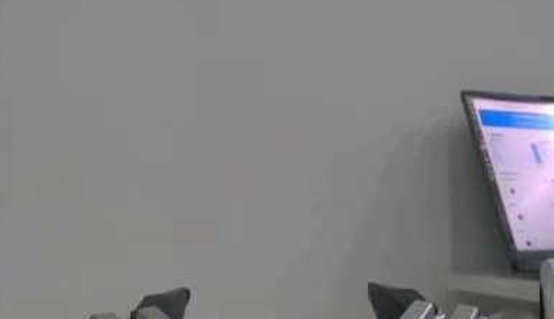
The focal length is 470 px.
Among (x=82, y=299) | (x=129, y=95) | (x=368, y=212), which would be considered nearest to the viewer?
(x=82, y=299)

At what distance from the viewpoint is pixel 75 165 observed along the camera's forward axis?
0.558 m

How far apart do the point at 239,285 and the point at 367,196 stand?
226mm

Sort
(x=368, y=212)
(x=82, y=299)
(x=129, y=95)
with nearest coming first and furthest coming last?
(x=82, y=299)
(x=129, y=95)
(x=368, y=212)

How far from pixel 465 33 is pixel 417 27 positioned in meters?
0.096

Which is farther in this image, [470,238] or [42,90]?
[470,238]

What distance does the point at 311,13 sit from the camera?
0.712 metres

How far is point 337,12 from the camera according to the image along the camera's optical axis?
2.390 feet

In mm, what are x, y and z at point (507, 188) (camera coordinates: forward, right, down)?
(653, 318, 40)

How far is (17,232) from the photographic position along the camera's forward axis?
1.720 ft

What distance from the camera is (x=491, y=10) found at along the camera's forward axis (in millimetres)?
834

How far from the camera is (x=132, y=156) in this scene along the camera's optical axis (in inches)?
22.99

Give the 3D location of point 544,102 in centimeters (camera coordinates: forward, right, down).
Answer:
(74.7, 41.7, -8.8)

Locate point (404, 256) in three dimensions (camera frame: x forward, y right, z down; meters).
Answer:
(0.685, 0.186, 0.143)

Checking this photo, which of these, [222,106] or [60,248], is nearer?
[60,248]

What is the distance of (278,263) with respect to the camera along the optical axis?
622 mm

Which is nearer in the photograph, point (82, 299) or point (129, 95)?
point (82, 299)

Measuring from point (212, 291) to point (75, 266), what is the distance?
0.548ft

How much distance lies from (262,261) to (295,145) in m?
0.167

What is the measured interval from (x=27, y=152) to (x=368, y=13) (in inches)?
20.62

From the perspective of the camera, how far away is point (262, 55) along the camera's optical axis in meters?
0.672

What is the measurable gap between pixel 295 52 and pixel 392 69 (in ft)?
0.530

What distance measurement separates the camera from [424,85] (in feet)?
2.486
